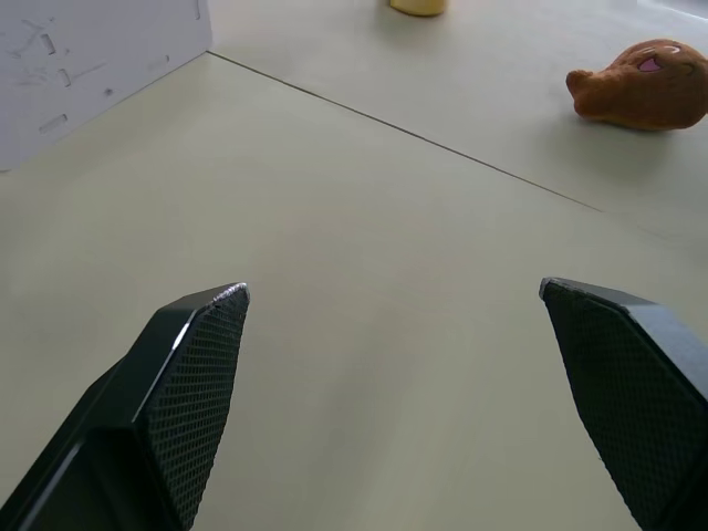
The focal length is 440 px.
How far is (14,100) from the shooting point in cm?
24.7

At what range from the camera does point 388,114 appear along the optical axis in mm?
338

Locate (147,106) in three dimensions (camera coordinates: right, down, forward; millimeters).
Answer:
(-151, -113, 313)

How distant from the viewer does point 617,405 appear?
72 mm

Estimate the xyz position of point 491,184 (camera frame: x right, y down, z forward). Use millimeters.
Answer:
(98, -55, 306)

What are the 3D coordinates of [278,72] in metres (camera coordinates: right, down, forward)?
(-0.062, -0.155, 0.353)

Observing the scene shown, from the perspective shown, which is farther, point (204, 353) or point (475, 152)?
point (475, 152)

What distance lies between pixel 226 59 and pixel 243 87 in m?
0.044

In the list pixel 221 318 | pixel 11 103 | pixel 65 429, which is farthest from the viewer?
pixel 11 103

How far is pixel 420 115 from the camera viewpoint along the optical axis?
0.341 m

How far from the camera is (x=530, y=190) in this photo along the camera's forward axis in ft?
1.006

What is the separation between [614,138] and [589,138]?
2.4cm

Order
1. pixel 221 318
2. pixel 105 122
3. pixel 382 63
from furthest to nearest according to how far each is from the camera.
1. pixel 382 63
2. pixel 105 122
3. pixel 221 318

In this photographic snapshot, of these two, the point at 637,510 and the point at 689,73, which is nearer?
the point at 637,510

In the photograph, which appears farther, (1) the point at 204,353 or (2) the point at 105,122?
(2) the point at 105,122

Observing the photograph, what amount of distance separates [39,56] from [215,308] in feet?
0.860

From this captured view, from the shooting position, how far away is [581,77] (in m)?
0.340

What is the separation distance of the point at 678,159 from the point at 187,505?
41.9 centimetres

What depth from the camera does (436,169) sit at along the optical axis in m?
0.308

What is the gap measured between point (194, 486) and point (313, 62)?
0.362 m

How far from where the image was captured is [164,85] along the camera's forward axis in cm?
32.8

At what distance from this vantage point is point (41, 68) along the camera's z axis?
0.824 feet
